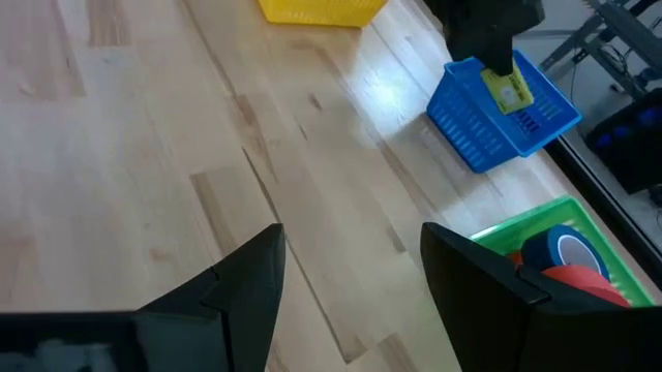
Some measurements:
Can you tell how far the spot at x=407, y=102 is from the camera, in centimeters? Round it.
Estimated at 36 centimeters.
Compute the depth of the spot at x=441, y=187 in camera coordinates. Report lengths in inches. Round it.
Somewhere near 12 inches.
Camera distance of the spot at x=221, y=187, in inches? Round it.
About 9 inches from the camera.
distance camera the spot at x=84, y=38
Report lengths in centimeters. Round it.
Maybe 25 centimeters.
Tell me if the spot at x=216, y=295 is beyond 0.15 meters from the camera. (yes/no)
No
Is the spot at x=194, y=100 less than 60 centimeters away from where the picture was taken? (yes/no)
Yes
